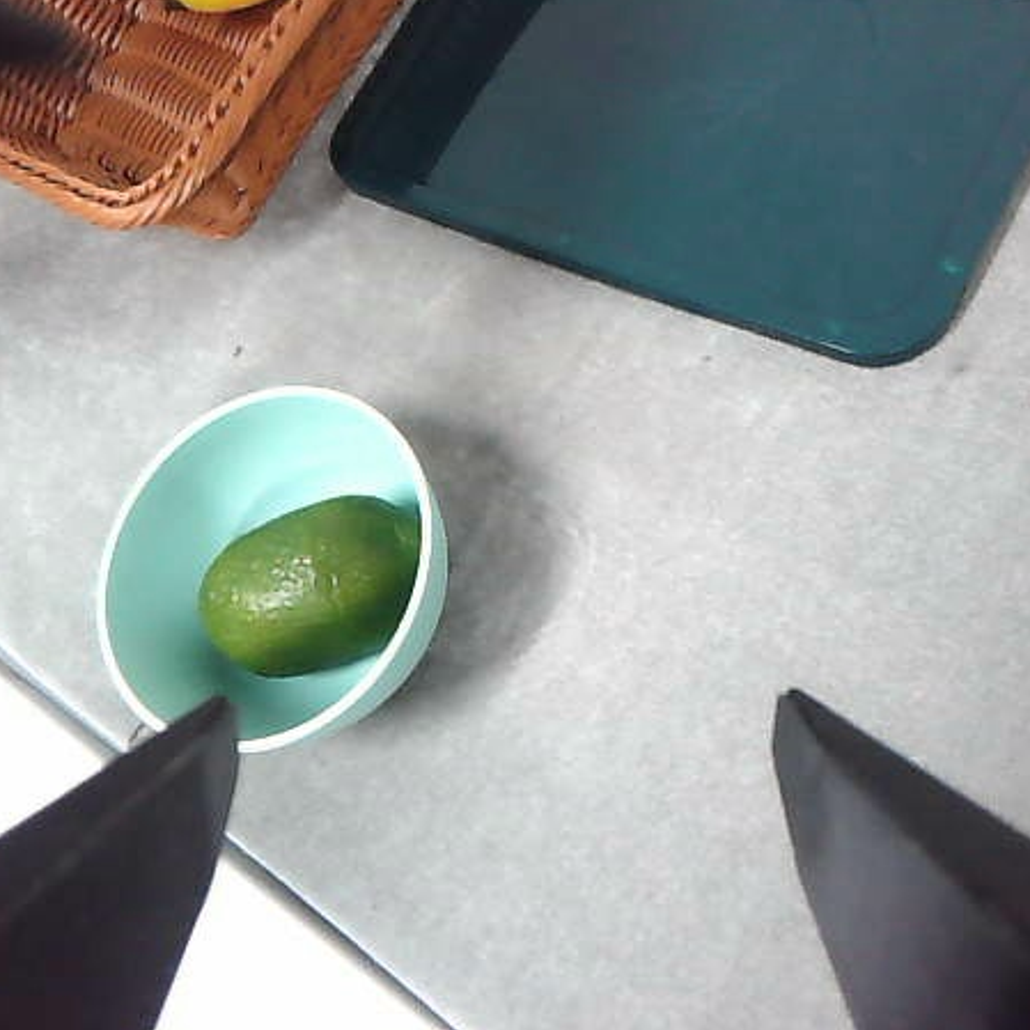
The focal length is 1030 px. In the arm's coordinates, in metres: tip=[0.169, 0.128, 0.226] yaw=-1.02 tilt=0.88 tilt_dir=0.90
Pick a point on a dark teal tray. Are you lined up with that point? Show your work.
Dark teal tray: at (739, 118)
Spot straight below the gripper: (774, 872)
Gap right in the picture ≈ 0.016 m, after correcting for the viewing angle (in raw pixels, the point is left of the landing spot)
Gap up in the picture ≈ 0.263 m
Picture right, in the arm's axes = (cos(yaw), sin(yaw)) = (cos(-1.02), sin(-1.02)) = (0.523, -0.852)
Picture up, in the arm's axes = (-sin(yaw), cos(yaw)) = (0.852, 0.523)
Move = gap right × picture right + gap up × picture up = 0.016 × (0.523, -0.852) + 0.263 × (0.852, 0.523) = (0.232, 0.124) m
Target = tip + move = (0.169, 0.128) + (0.232, 0.124) = (0.401, 0.252) m
Distance to move = √(0.232² + 0.124²) = 0.263 m
Lined up (within 0.02 m)? 0.263 ≥ 0.02, so no
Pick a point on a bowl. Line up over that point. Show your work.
Bowl: at (246, 466)
Spot straight below the gripper: (774, 872)
Gap right in the picture ≈ -0.167 m
Gap up in the picture ≈ 0.137 m
Picture right, in the arm's axes = (cos(yaw), sin(yaw)) = (cos(-1.02), sin(-1.02)) = (0.523, -0.852)
Picture up, in the arm's axes = (-sin(yaw), cos(yaw)) = (0.852, 0.523)
Move = gap right × picture right + gap up × picture up = -0.167 × (0.523, -0.852) + 0.137 × (0.852, 0.523) = (0.029, 0.214) m
Target = tip + move = (0.169, 0.128) + (0.029, 0.214) = (0.198, 0.342) m
Distance to move = √(0.029² + 0.214²) = 0.216 m
Already lined up (within 0.02 m)? 0.216 ≥ 0.02, so no
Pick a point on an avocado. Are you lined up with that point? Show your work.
Avocado: at (308, 586)
Spot straight below the gripper: (774, 872)
Gap right in the picture ≈ -0.126 m
Gap up in the picture ≈ 0.081 m
Picture right, in the arm's axes = (cos(yaw), sin(yaw)) = (cos(-1.02), sin(-1.02)) = (0.523, -0.852)
Picture up, in the arm's axes = (-sin(yaw), cos(yaw)) = (0.852, 0.523)
Move = gap right × picture right + gap up × picture up = -0.126 × (0.523, -0.852) + 0.081 × (0.852, 0.523) = (0.003, 0.150) m
Target = tip + move = (0.169, 0.128) + (0.003, 0.150) = (0.172, 0.278) m
Distance to move = √(0.003² + 0.150²) = 0.150 m
Lined up (within 0.02 m)? 0.150 ≥ 0.02, so no
